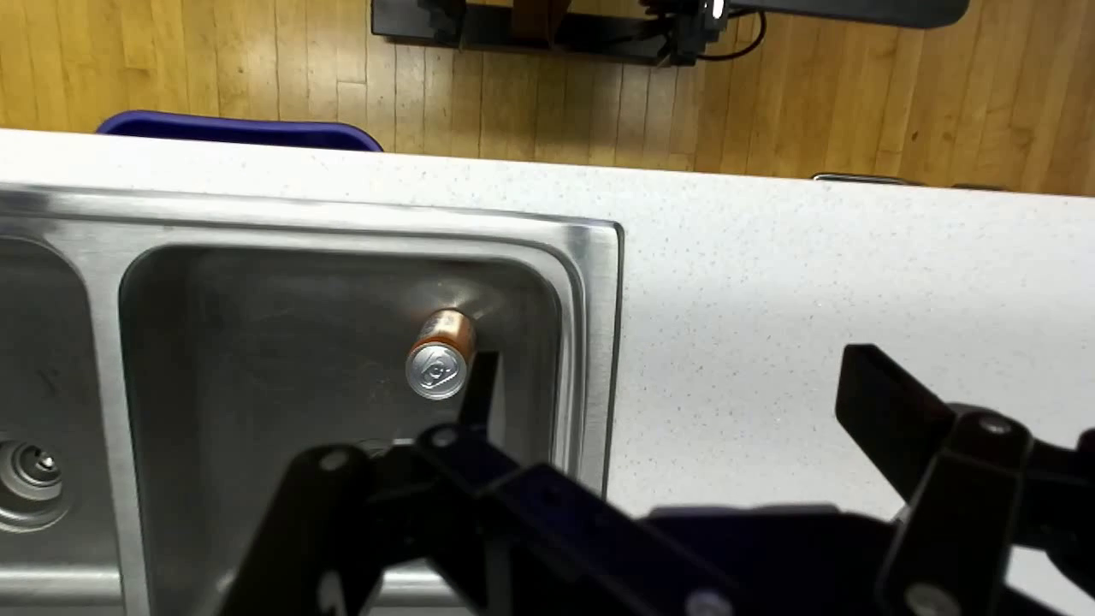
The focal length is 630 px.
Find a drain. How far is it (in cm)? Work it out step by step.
Location: (32, 503)
Endpoints: (33, 444), (33, 529)
Span in pixels = 529 - 444 = 85 px
Real span ≈ 9.1 cm
Depth = focal length * real span / span in pixels = 630 * 9.1 / 85 = 67.4 cm
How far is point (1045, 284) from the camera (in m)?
0.566
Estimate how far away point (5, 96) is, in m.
1.263
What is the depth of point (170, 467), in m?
0.581
